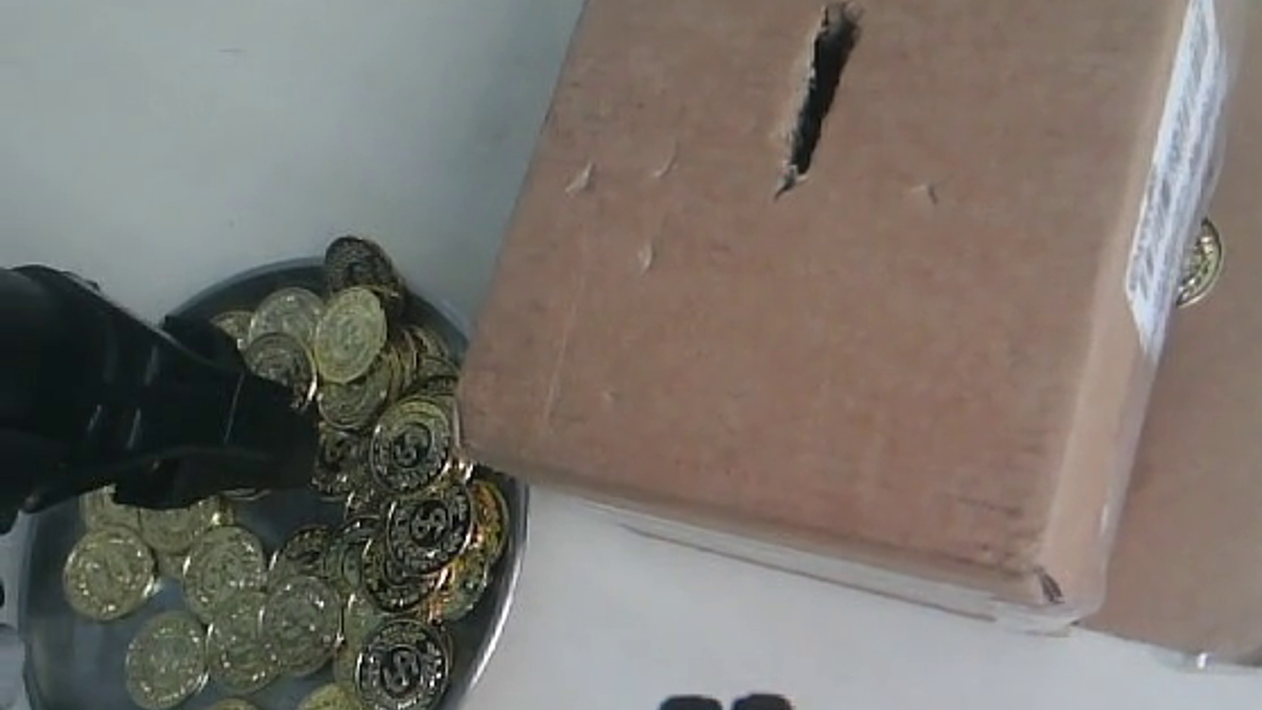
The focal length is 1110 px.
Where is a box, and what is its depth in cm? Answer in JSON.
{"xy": [826, 310], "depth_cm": 22.3}
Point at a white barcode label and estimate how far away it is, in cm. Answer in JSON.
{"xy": [1199, 73], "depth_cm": 24.0}
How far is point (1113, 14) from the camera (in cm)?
22.0
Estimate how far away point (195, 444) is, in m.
0.318
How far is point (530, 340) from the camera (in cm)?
24.6
